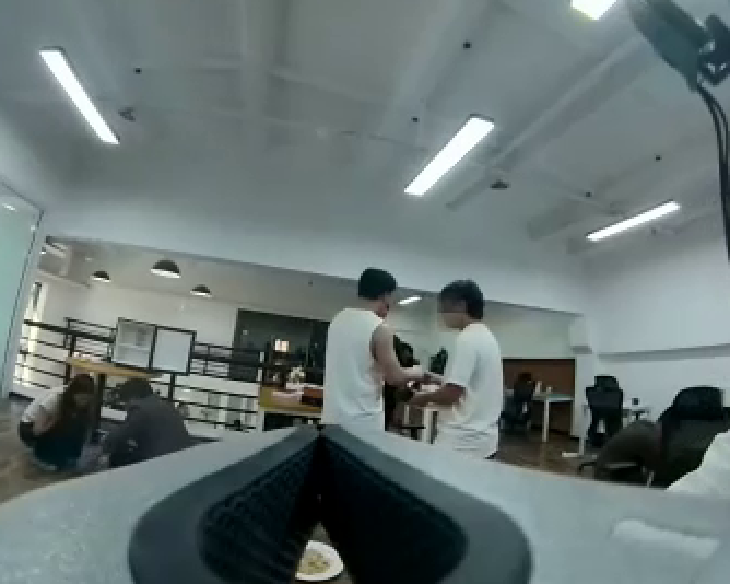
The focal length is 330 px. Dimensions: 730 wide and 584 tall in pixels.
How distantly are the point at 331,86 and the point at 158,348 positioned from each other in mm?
3119

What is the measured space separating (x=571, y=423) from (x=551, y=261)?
293.6 centimetres

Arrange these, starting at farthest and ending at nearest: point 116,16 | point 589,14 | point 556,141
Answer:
1. point 556,141
2. point 116,16
3. point 589,14

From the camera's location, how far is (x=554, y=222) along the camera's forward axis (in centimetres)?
479.3

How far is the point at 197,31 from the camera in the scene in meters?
2.223

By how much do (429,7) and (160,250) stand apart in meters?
3.822

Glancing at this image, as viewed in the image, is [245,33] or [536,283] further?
[536,283]

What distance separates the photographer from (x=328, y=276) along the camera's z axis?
13.718 feet

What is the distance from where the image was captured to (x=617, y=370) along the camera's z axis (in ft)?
15.694

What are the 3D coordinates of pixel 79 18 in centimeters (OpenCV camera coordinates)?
(-233.3, -228.8, 161.1)

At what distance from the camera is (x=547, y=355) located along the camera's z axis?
5814mm

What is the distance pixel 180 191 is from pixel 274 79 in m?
1.916

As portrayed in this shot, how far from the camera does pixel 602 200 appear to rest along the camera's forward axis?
417.5 centimetres

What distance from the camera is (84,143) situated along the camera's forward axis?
3222 mm

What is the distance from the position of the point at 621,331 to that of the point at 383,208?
13.945 feet

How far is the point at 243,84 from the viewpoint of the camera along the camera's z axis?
2.856 meters

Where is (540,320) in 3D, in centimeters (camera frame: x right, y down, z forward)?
(331.6, 56.1, 596.5)

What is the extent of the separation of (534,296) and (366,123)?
3.747 m

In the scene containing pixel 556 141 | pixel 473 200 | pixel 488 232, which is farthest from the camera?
pixel 488 232

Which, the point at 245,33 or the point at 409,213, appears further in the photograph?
the point at 409,213

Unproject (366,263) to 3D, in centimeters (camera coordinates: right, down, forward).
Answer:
(1.7, -37.6, 436.7)

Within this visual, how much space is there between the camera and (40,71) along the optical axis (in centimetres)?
193.6

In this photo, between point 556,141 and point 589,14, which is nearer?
point 589,14
